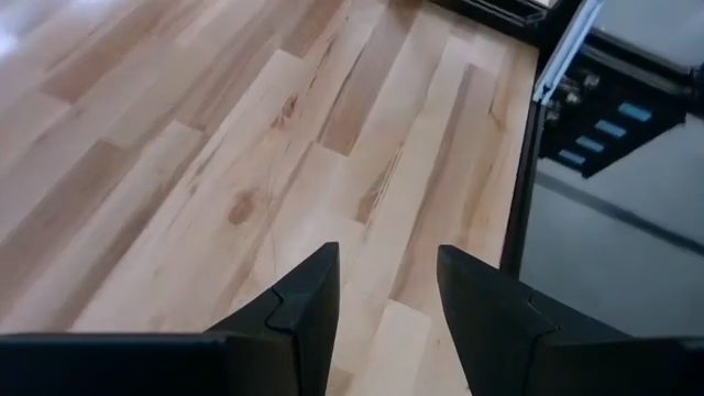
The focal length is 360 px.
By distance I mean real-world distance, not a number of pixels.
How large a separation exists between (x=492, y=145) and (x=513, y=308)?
391mm

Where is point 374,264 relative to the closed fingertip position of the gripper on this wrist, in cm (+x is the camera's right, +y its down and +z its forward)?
(0.9, 4.0, 22.3)

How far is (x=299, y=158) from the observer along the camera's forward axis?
1.201ft

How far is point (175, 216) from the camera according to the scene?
318 mm

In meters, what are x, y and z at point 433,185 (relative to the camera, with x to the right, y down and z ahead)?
(0.086, -0.017, 0.383)

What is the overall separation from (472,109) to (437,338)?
0.278 metres

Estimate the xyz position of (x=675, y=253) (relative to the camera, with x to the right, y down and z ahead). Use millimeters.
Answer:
(1351, 220, 1480)

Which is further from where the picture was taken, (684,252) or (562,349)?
(684,252)

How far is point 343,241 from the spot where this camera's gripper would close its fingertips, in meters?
0.229

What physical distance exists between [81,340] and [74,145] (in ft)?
1.247

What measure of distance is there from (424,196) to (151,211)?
0.857ft

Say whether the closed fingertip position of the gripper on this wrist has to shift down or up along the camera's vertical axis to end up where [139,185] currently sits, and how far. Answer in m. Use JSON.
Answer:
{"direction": "up", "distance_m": 0.033}

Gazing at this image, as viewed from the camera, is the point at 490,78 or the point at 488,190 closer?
the point at 488,190

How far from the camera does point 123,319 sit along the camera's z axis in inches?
10.85

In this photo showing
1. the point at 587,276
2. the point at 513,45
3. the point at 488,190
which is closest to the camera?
the point at 488,190

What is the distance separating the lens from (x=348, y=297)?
31.6 centimetres

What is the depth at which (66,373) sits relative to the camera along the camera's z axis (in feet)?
0.118

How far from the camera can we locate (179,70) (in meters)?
0.385

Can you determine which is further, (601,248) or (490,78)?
(601,248)

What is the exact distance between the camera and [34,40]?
0.368 metres

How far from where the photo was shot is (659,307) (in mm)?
1350

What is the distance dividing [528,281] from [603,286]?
12.47 inches

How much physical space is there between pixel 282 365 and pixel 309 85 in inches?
15.53

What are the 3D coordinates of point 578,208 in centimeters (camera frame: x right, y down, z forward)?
(94.2, 3.1, 148.8)

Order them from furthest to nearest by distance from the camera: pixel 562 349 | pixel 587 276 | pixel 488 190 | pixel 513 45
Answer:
pixel 587 276, pixel 513 45, pixel 488 190, pixel 562 349

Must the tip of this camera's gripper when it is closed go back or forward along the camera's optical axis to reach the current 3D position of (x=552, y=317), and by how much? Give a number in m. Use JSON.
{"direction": "back", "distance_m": 0.047}

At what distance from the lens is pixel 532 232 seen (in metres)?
1.393
